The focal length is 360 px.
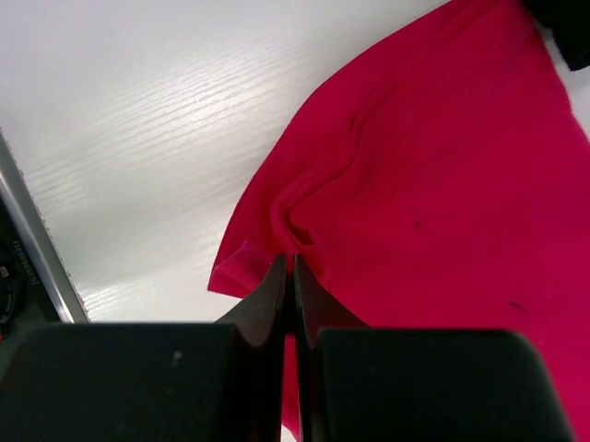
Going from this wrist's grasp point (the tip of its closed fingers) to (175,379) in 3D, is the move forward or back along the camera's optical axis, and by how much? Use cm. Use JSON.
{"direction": "back", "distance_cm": 11.7}

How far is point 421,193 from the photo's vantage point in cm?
20.4

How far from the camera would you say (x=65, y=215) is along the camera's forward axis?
240 mm

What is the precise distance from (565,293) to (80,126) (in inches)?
12.14

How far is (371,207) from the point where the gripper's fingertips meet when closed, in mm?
79

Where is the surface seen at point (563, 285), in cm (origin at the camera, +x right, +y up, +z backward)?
(15.2, -3.6, -20.3)

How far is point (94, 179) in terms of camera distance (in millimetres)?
233

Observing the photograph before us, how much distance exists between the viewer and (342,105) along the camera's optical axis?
0.661 feet

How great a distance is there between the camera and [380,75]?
0.20 m

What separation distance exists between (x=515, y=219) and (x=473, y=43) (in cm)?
9.7

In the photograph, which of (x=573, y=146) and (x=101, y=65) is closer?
(x=573, y=146)

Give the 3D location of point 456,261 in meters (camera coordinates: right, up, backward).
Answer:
(0.093, -0.022, -0.209)

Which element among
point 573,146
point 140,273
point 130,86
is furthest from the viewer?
point 140,273

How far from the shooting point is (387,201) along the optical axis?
0.21 meters

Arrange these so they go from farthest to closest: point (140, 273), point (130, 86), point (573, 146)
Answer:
point (140, 273) > point (130, 86) > point (573, 146)

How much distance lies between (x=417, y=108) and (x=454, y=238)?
2.99 inches

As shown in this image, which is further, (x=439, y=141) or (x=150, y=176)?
(x=150, y=176)

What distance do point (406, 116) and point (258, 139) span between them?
8.4 centimetres

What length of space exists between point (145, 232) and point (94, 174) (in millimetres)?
50

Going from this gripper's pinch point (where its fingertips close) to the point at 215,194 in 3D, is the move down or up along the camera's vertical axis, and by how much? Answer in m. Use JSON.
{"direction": "up", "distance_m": 0.036}

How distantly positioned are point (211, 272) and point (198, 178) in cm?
6.0

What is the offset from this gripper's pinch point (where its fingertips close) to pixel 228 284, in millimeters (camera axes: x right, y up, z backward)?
(-39, -20, -75)

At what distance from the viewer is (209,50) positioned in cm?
20.9

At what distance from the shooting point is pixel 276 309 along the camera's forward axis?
0.09 metres

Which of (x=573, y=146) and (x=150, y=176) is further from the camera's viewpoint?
(x=150, y=176)

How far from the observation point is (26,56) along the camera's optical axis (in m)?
0.23

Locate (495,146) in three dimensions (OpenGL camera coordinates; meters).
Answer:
(0.108, 0.041, -0.195)
